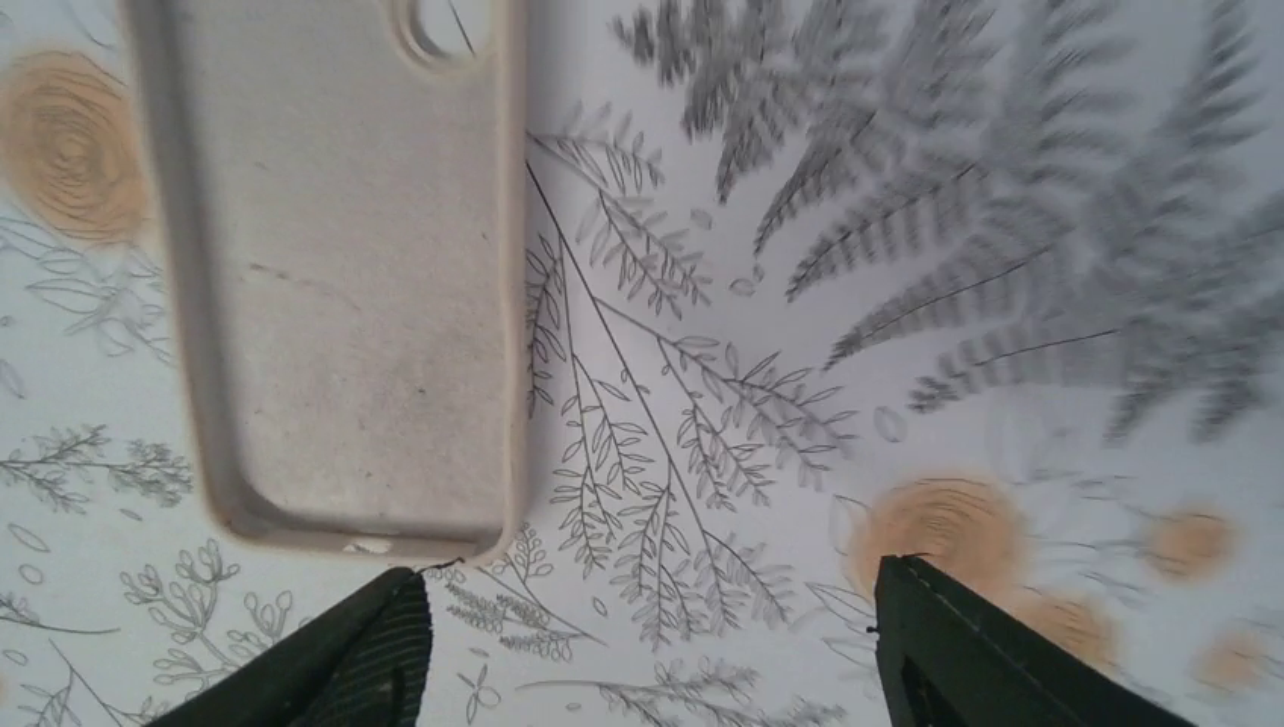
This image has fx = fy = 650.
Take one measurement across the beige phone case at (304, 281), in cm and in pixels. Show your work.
Real size: about 8.2 cm
Edge pixels: (170, 281), (521, 281)
Size in pixels = 521 - 170 = 351 px
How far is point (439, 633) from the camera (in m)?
0.172
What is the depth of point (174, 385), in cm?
15.6
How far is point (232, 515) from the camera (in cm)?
16.4
